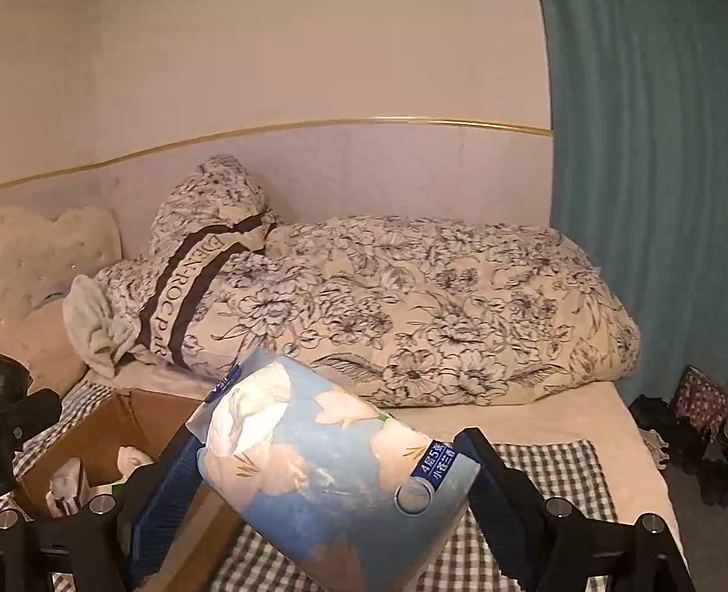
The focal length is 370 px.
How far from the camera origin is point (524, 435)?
1.837 feet

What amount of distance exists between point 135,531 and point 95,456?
1.629 ft

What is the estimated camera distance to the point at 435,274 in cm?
84.1

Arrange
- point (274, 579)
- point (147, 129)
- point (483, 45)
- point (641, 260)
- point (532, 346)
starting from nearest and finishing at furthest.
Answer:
point (274, 579) < point (532, 346) < point (483, 45) < point (641, 260) < point (147, 129)

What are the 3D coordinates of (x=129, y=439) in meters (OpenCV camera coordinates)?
(-0.362, 0.217, 0.458)

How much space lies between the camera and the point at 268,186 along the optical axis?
1372mm

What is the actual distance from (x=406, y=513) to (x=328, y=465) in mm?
23

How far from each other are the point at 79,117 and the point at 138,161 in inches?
18.98

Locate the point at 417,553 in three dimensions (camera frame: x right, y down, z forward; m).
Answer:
(0.015, 0.064, 0.077)

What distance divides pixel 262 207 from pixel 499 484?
1.138m

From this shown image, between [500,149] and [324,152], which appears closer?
[500,149]

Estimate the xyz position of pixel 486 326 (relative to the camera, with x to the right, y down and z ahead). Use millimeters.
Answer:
(234, 55, 681)

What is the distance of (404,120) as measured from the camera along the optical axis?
1.189 meters

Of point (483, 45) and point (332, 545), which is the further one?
point (483, 45)

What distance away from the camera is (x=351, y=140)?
1251 millimetres

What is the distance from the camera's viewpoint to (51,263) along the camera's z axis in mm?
1178

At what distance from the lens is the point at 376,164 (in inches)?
49.75

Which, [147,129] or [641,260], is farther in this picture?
[147,129]

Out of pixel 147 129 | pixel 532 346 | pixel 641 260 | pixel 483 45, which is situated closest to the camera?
pixel 532 346

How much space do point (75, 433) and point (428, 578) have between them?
1.622ft

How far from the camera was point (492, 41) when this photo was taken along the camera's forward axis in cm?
101.3

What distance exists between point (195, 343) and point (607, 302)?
902 mm

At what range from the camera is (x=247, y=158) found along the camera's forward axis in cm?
135.2
